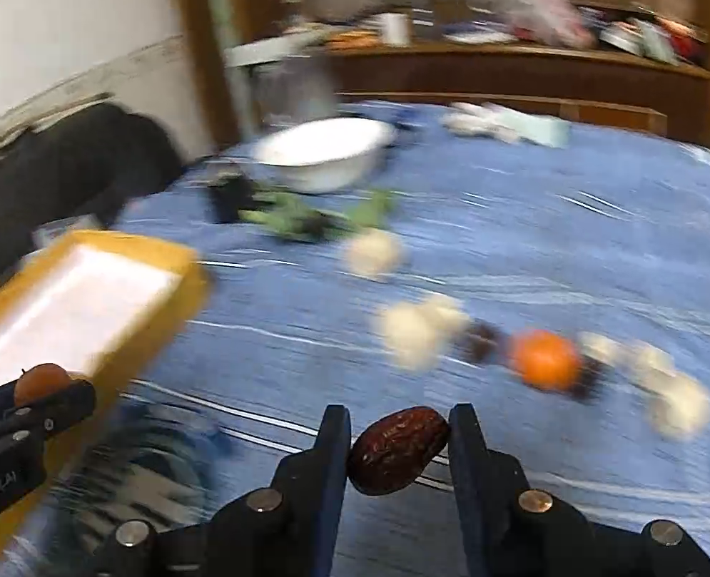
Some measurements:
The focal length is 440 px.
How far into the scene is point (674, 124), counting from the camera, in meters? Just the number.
0.696
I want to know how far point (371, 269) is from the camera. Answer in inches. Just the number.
13.4
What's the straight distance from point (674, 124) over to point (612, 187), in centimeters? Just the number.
53.8
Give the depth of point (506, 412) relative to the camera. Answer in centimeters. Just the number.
23.2
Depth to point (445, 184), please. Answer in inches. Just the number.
18.0
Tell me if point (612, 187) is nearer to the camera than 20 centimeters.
no
